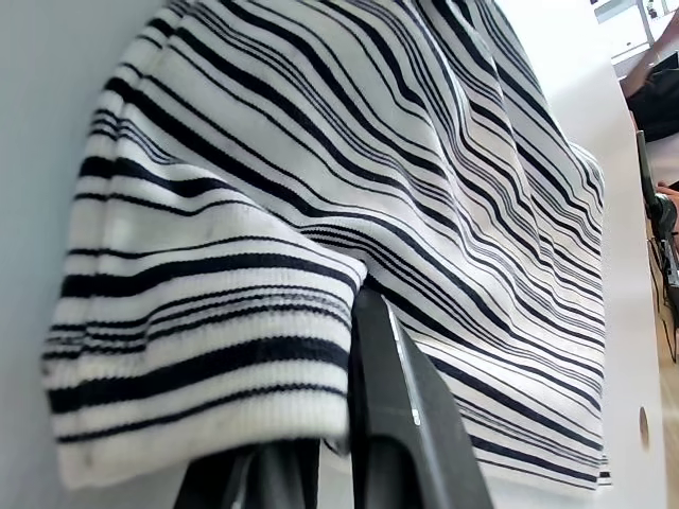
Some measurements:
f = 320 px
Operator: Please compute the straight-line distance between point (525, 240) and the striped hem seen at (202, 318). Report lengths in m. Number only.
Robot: 0.164
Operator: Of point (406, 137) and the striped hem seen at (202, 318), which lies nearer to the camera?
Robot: striped hem seen at (202, 318)
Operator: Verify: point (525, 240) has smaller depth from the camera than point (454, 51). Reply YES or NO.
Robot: NO
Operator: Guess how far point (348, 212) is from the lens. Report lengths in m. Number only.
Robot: 0.100
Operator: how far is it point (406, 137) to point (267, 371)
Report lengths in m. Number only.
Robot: 0.094
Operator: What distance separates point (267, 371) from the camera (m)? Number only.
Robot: 0.055
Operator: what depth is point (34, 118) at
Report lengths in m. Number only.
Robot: 0.071
